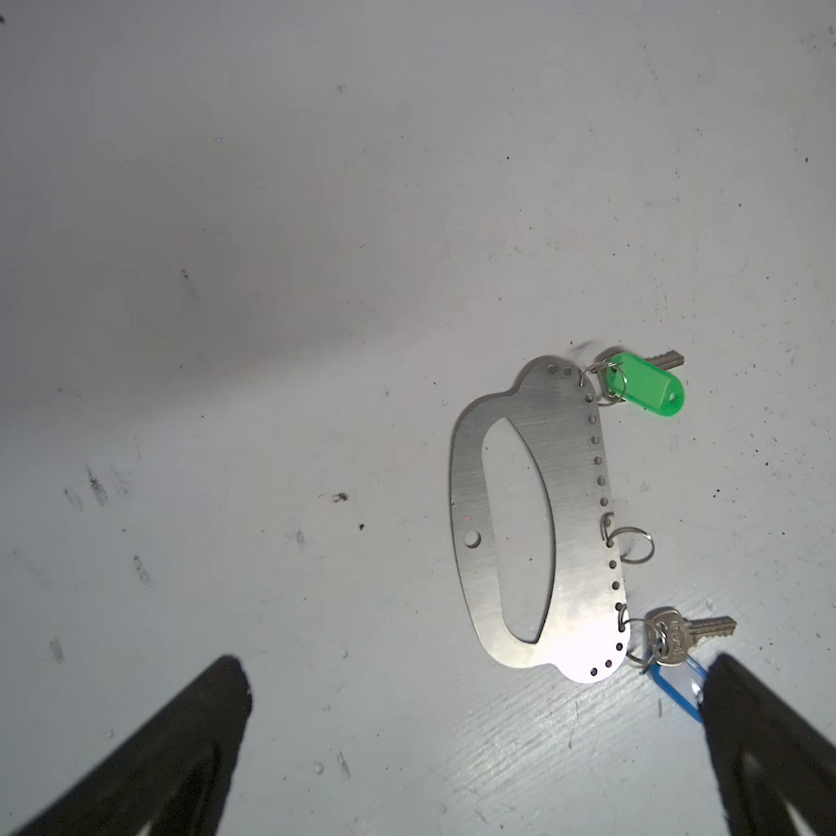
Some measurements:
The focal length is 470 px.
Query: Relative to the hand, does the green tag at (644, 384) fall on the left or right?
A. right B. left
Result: A.
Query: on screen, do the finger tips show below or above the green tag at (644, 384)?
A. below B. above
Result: A.
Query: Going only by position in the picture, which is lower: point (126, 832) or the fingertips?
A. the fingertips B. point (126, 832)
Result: B.
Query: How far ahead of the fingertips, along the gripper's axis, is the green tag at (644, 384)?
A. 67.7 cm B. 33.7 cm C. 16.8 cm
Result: C.
